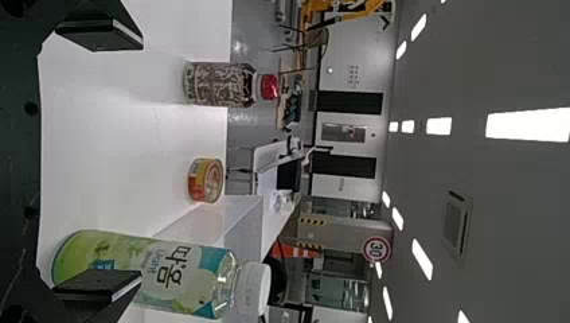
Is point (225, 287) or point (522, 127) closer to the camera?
point (225, 287)

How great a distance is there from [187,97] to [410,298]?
630.9cm

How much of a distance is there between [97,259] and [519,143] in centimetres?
353.5

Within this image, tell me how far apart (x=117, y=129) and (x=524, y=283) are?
11.159ft

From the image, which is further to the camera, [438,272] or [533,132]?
[438,272]

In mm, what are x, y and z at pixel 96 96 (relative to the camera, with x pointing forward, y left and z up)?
(272, 178, 61)

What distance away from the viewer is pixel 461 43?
4.358 m

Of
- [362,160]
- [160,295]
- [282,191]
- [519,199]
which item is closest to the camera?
[160,295]

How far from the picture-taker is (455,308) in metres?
3.757

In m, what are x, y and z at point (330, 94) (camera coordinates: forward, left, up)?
(9.069, -1.390, 2.044)

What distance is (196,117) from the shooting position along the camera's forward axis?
474 mm

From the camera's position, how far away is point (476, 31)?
391.3cm

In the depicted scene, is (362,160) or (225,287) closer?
(225,287)

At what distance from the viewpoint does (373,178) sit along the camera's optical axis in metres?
9.219

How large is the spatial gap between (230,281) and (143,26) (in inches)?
11.50

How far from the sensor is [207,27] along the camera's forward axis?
1.579 ft

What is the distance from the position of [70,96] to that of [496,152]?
383.3cm

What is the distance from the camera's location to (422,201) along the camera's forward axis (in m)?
5.442

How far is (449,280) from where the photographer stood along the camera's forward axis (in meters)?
4.001

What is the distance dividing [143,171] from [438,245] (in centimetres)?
504.0

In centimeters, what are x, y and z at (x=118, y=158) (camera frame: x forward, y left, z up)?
(30.9, 17.8, 0.2)

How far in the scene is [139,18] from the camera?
32.0 cm

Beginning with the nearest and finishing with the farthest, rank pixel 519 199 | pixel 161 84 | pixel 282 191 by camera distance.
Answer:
pixel 161 84
pixel 282 191
pixel 519 199
